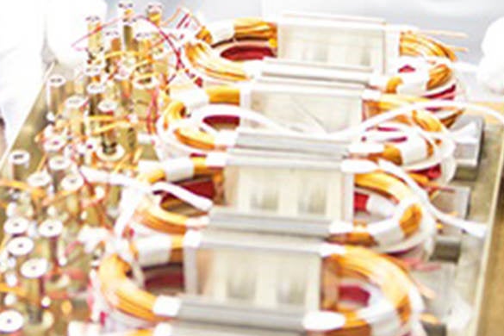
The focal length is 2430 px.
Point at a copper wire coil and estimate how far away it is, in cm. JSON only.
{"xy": [333, 264], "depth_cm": 100.1}
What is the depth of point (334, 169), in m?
1.04
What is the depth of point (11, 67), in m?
1.21
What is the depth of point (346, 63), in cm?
117.0
